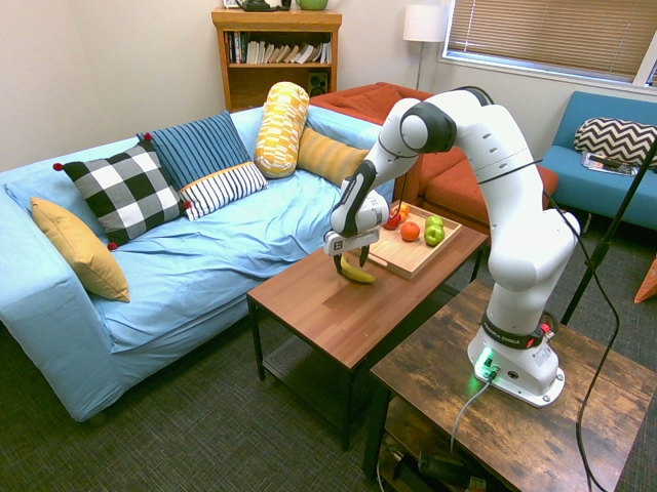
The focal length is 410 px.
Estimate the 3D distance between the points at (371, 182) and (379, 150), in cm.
8.2
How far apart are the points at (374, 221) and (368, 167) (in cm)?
19.6
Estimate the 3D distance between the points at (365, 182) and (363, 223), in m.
0.149
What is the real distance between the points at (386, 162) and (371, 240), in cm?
41.3
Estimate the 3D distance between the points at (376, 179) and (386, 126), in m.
0.130
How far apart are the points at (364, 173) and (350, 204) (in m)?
0.102
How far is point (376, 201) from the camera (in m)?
1.166
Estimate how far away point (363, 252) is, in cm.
138.4
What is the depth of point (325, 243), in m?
1.296
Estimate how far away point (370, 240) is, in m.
1.359
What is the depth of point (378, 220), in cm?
116.6
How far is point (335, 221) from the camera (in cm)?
114.2
